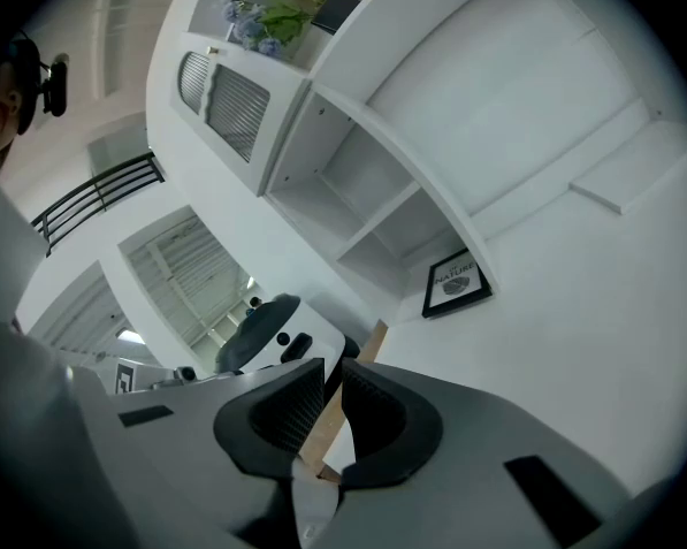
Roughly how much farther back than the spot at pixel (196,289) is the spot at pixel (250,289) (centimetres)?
about 279.6 cm
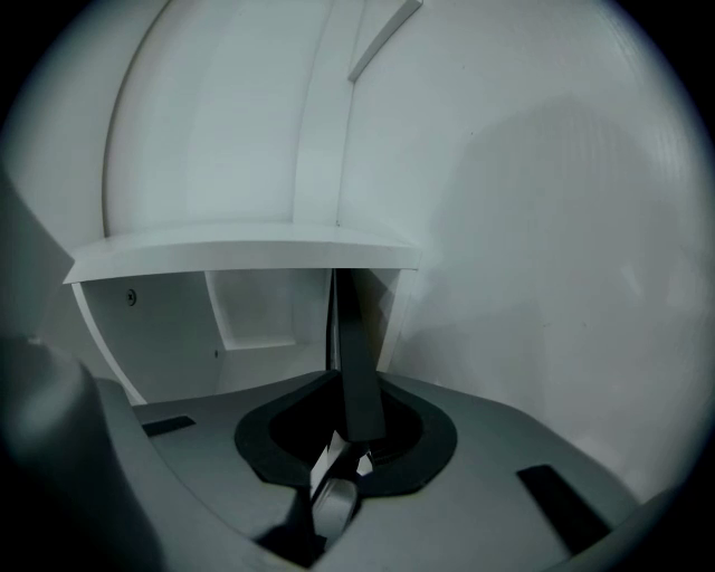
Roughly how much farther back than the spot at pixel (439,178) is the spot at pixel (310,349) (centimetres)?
about 27.9 cm
